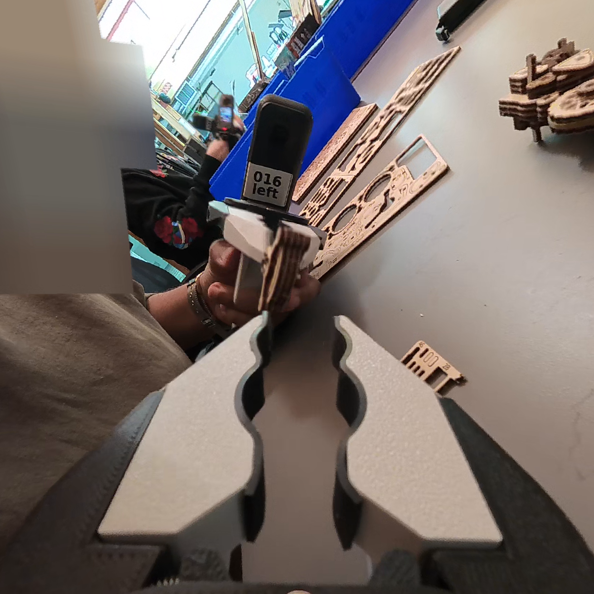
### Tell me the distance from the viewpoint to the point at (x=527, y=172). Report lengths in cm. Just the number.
22.6

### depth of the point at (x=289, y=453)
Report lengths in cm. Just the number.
22.5

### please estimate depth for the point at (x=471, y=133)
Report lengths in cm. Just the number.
30.8

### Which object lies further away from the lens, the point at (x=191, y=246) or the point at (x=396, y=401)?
point at (x=191, y=246)

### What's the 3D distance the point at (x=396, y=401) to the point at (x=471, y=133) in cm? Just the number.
28.4

